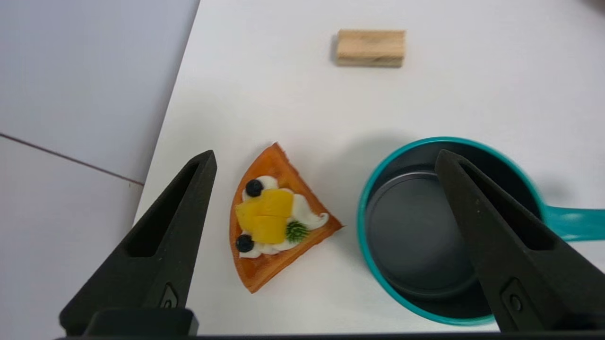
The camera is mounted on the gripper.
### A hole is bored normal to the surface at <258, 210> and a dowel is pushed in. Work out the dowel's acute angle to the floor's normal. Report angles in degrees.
2

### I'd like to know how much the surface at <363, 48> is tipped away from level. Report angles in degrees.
4

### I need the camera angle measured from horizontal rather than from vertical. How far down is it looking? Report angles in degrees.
73

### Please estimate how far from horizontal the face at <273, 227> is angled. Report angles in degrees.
26

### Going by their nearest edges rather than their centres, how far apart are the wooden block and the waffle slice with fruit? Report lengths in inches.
4

